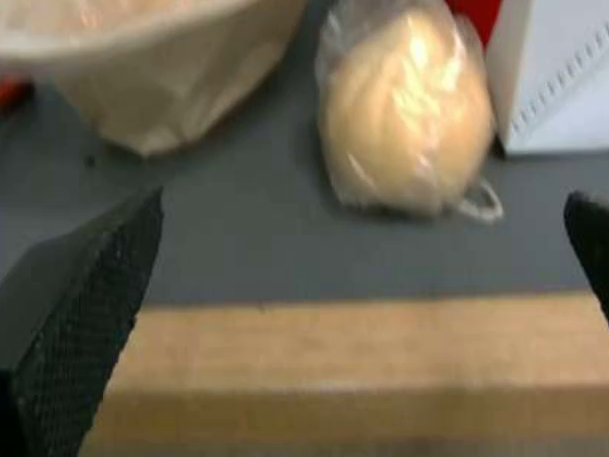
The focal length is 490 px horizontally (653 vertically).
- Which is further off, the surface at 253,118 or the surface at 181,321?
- the surface at 253,118
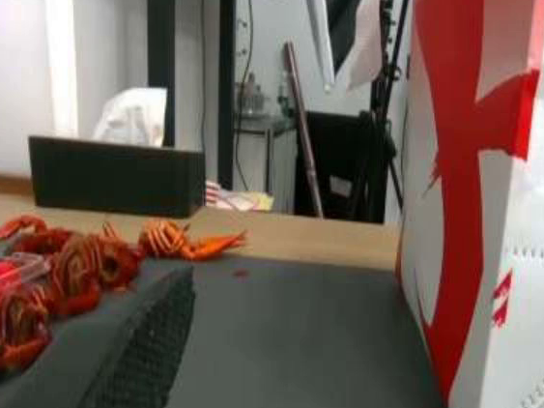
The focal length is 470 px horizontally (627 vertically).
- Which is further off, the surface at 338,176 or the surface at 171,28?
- the surface at 338,176
